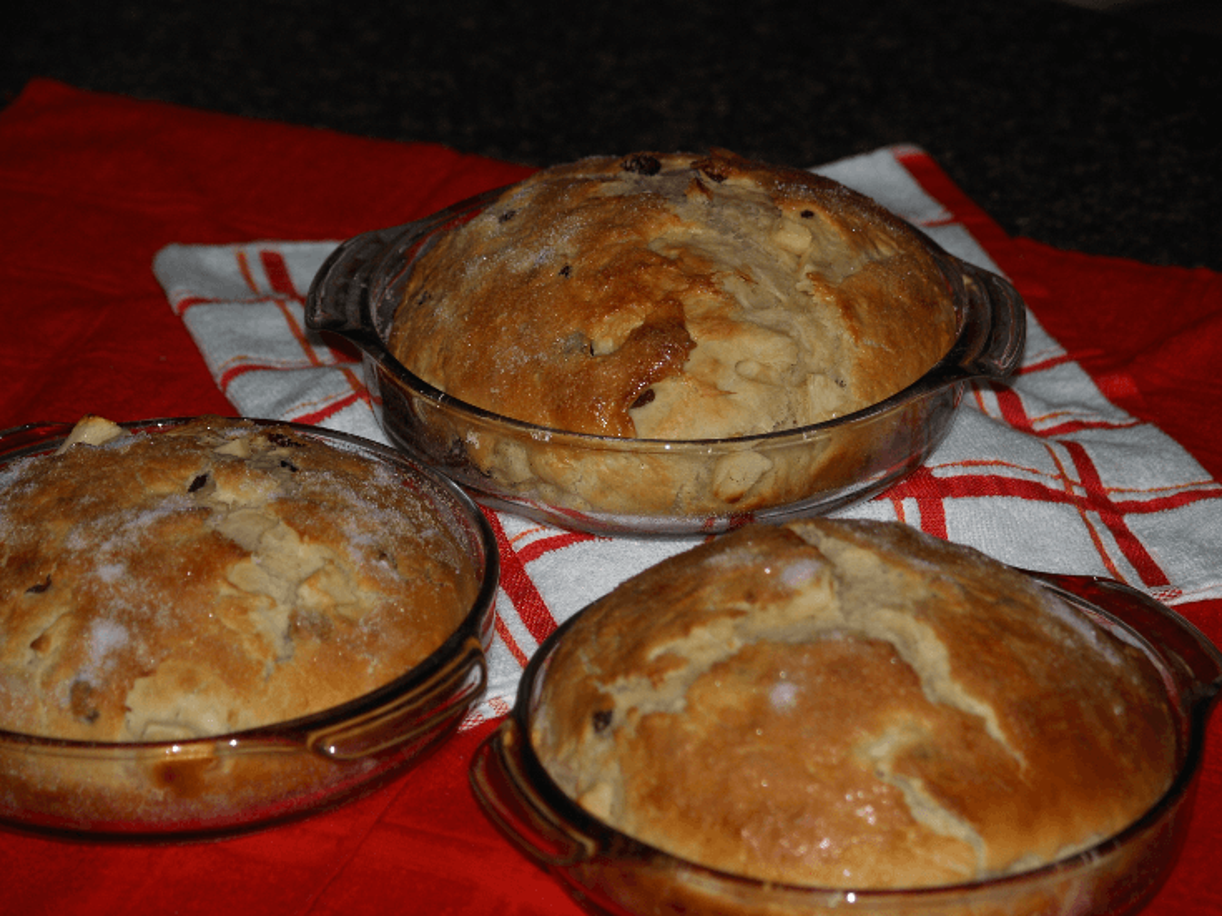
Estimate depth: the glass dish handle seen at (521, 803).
About 579mm.

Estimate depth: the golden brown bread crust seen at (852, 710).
About 577mm.

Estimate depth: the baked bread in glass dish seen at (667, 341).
About 718mm.

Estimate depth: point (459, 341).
About 753mm.

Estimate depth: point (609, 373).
About 716mm.

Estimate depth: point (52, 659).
About 623mm.

